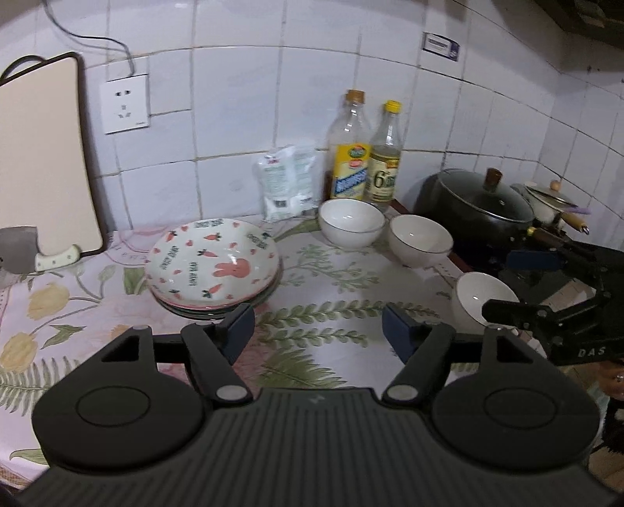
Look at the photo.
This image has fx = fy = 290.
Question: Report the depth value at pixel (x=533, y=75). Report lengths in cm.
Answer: 63.8cm

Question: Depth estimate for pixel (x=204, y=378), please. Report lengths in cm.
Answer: 6.5cm

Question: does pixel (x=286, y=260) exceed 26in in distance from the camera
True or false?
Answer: false

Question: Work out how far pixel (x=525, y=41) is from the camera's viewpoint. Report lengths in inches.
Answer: 21.6in

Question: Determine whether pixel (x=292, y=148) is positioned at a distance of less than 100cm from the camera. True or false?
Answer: true

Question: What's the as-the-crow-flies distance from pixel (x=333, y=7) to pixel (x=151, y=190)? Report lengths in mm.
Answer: 479mm

